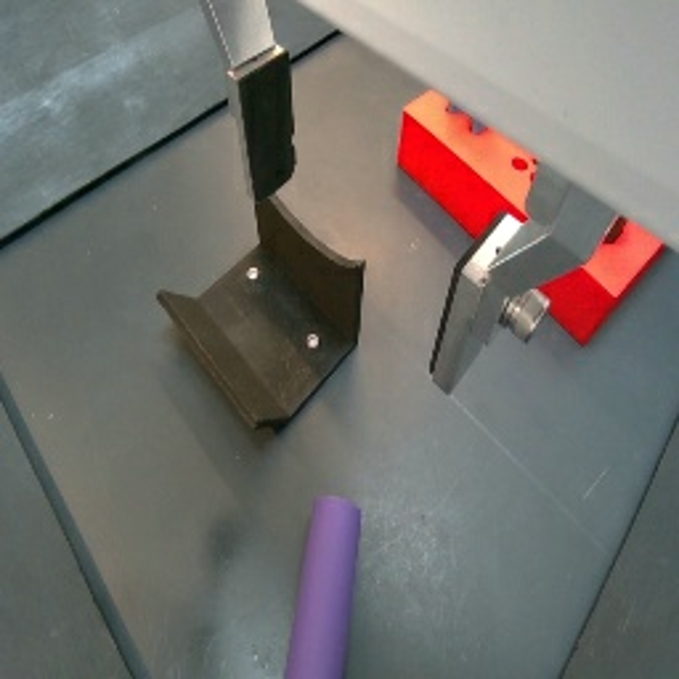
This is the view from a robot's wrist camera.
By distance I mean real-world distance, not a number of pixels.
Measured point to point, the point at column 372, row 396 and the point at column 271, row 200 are 14.2 centimeters apart.
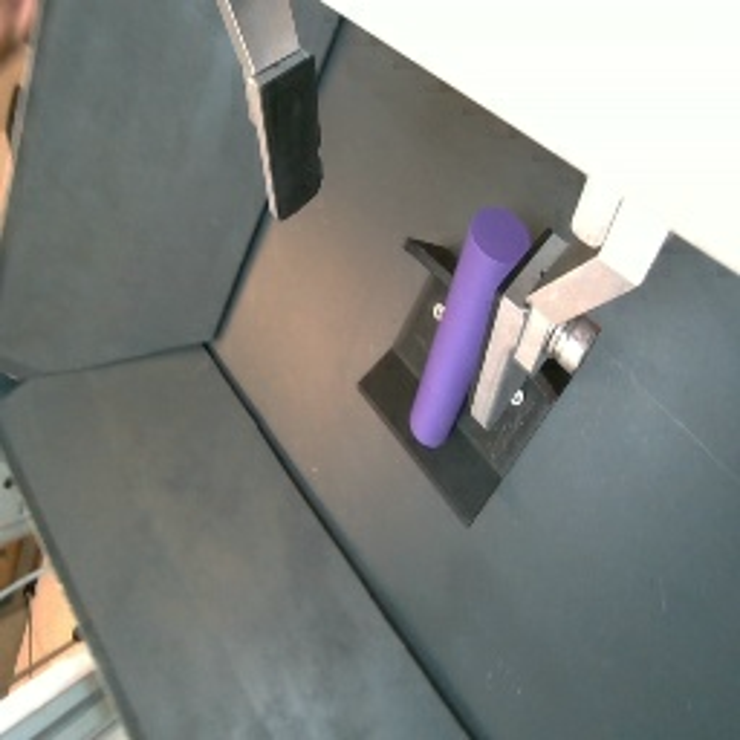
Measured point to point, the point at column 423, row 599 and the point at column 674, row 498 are 20.3 centimeters apart.
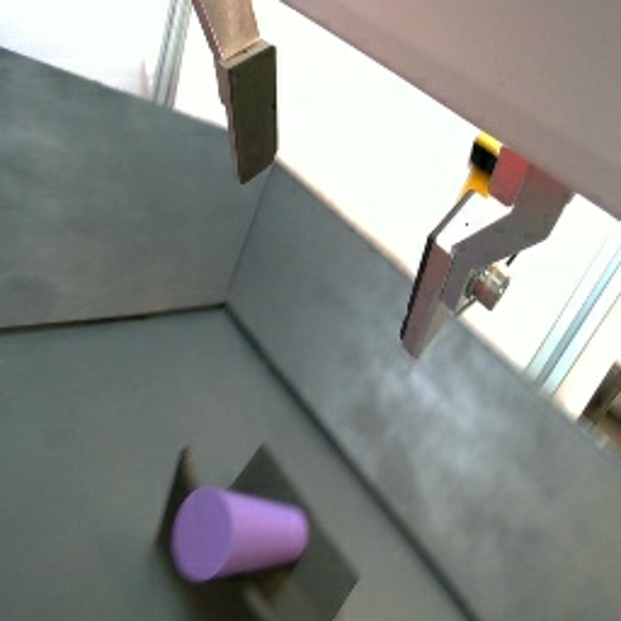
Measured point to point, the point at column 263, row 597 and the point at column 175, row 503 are 8.8 centimeters apart.
